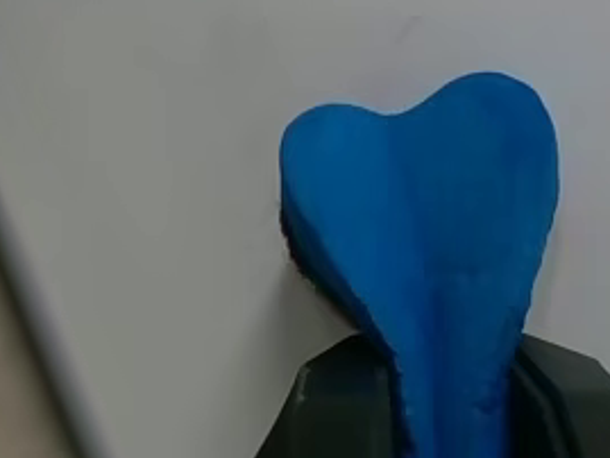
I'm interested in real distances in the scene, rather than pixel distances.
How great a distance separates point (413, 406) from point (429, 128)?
0.038 meters

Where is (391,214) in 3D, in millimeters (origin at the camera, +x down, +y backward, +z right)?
(-2, -101, 10)

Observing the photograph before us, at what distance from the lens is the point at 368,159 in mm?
106

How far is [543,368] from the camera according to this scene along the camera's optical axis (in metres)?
0.081

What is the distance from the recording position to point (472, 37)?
0.121 m

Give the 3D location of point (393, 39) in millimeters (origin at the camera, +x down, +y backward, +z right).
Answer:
(-26, -124, 12)

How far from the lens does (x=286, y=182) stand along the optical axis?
102 mm

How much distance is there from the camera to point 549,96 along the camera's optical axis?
0.382 feet

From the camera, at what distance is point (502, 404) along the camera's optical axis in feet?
0.272

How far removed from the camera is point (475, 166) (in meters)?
0.101

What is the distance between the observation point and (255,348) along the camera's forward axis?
12.6 cm

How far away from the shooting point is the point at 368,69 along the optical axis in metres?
0.125

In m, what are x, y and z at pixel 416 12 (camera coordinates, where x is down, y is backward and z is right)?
(-0.030, -0.124, 0.015)
